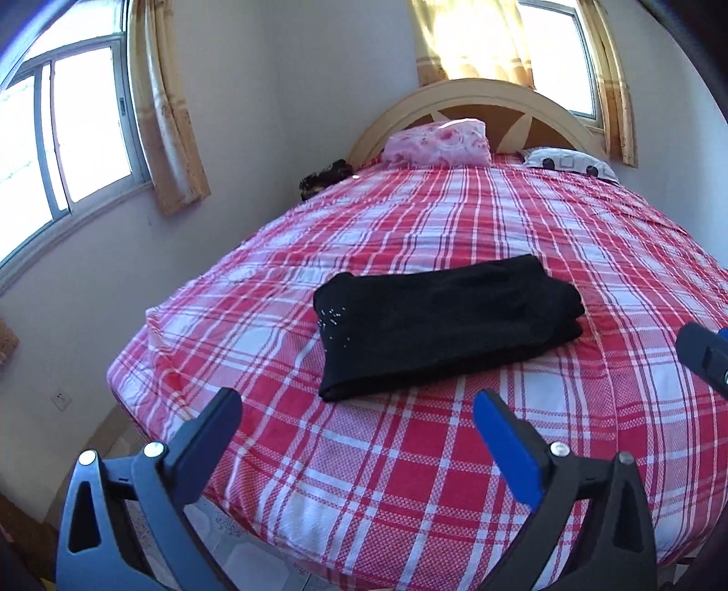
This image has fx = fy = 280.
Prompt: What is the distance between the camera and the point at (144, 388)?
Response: 0.300 m

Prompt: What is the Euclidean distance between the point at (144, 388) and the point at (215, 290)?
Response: 0.230 m

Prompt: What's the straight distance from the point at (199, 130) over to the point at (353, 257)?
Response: 1.429 m

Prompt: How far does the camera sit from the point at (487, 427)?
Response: 0.096 m

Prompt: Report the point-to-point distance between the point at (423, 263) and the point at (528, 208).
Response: 0.427 m

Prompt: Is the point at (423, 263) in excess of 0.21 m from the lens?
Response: yes

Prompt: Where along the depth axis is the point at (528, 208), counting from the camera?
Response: 0.591 m

